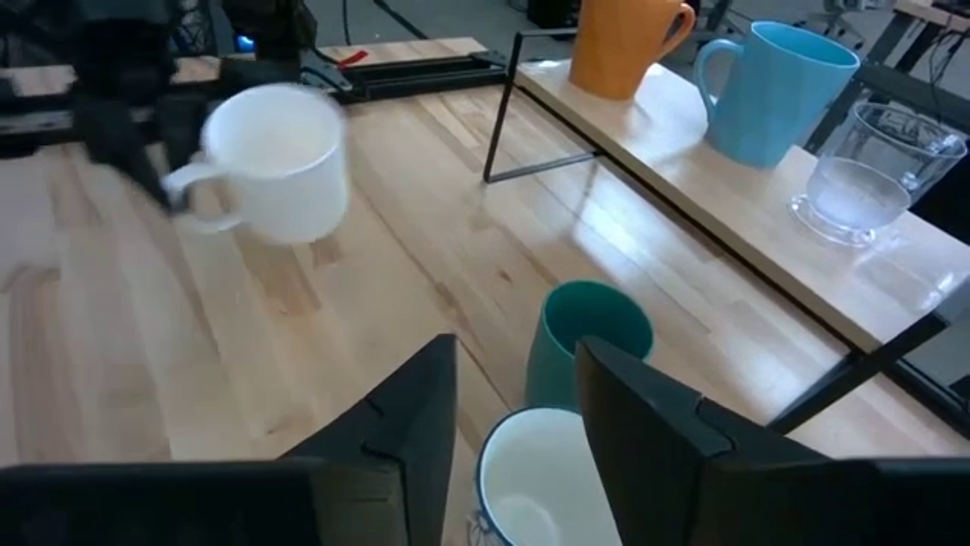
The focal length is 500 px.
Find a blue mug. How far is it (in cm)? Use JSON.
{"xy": [793, 69], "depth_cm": 37.7}
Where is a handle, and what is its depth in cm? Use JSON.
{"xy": [722, 44], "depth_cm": 41.0}
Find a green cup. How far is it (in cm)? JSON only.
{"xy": [587, 310], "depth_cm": 37.1}
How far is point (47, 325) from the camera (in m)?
0.371
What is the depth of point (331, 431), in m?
0.064
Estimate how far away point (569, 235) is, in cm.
56.2
